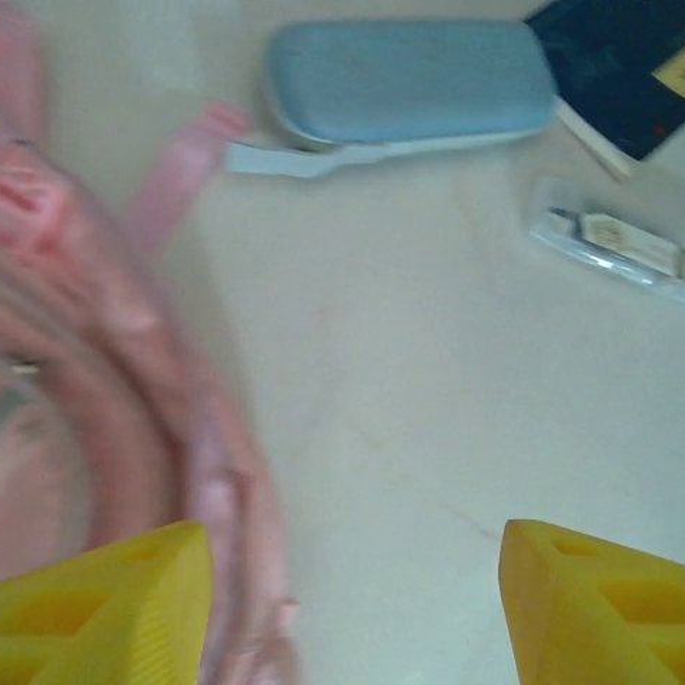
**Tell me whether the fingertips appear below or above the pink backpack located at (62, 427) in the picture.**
The fingertips appear below the pink backpack located at (62, 427) in the picture.

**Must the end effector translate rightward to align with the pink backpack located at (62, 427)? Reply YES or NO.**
NO

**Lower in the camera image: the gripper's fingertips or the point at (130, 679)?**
The point at (130, 679) is lower in the camera image.

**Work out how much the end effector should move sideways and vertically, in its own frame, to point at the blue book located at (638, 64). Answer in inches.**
Aligning the claw with the blue book located at (638, 64) in the gripper frame takes 7.8in right and 2.8in up.

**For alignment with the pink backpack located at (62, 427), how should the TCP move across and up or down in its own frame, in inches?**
It's 4.3in left and 2.0in down in the gripper's frame.

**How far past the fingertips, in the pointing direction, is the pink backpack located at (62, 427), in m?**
About 0.102m.

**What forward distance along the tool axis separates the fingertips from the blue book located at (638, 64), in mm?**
367mm forward.

